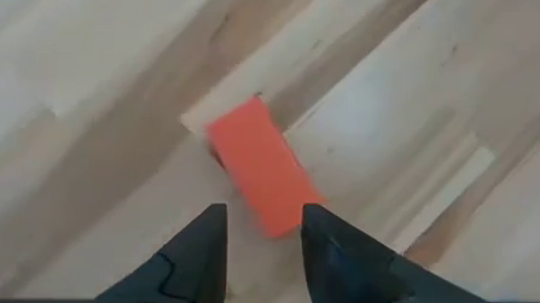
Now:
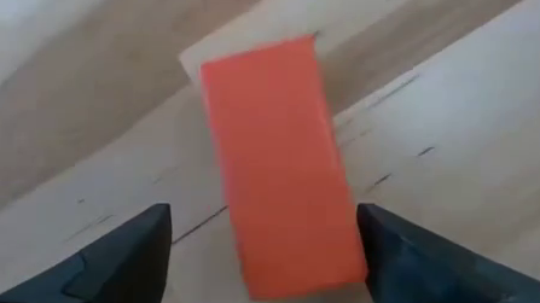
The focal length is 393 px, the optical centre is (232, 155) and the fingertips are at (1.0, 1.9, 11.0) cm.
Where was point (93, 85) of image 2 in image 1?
[128, 144]
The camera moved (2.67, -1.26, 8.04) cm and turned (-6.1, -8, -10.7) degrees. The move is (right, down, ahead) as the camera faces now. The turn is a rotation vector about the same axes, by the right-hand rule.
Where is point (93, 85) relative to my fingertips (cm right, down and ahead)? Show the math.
In image 1: (128, 144)
Lens distortion: small
With the camera's turn undone = (128, 144) rotated by (6.1, 8, 10.7) degrees = (192, 89)
Parallax in x = 192 - 93 = 99 px
Pixels from centre = 192 - 232 = -40 px
Depth = (focal length * move right - pixels from centre * move ahead) / parallax = (393 * 2.67 - (-40) * 8.04) / 99 = (1049.31 - (-321.6)) / 99 = 1370.91 / 99 = 13.8 cm
Right of the camera = (x - centre x) * depth / focal length = (93 - 232) * 13.8 / 393 = -4.9 cm
Down from the camera = (y - centre y) * depth / focal length = (85 - 155) * 13.8 / 393 = -2.5 cm
Offset = (right, down, depth) - fingertips = (-4.9, -2.5, 13.8) - (1.0, 1.9, 11.0) = (-5.9, -4.4, 2.8) cm
Would closing now pinch that exact spot? no
